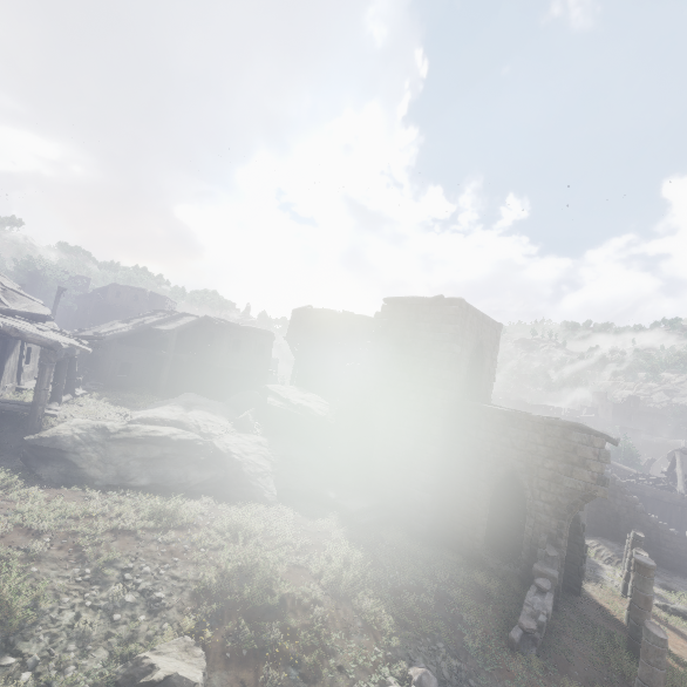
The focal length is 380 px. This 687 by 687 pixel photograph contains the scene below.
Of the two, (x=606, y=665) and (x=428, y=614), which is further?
(x=606, y=665)

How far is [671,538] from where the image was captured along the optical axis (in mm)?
24027

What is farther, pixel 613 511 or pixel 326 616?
pixel 613 511

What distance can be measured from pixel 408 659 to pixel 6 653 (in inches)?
320

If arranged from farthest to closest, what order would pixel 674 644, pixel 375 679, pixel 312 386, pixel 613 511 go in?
pixel 312 386, pixel 613 511, pixel 674 644, pixel 375 679

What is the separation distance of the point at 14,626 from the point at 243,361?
67.6 feet

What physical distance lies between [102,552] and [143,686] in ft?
12.2

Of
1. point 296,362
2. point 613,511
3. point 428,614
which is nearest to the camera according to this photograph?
point 428,614

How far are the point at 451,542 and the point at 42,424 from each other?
17.1 metres

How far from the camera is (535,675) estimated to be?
1017 cm

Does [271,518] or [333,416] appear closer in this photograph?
[271,518]

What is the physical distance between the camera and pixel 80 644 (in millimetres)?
7131

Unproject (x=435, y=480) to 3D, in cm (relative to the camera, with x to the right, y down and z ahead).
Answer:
(400, 594, 1647)

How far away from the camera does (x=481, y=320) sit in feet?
62.0

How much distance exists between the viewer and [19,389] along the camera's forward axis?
17230 millimetres

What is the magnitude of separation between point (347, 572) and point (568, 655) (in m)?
7.17

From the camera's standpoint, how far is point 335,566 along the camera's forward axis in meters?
10.9

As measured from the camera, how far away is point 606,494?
13426mm

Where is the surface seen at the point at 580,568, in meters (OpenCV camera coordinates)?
(10.01, 9.47, 16.11)

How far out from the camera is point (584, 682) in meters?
10.8

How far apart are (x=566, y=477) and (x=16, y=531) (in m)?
16.9

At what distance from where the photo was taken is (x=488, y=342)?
19961 mm

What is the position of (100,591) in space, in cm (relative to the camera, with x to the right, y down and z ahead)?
(-525, 535, 826)
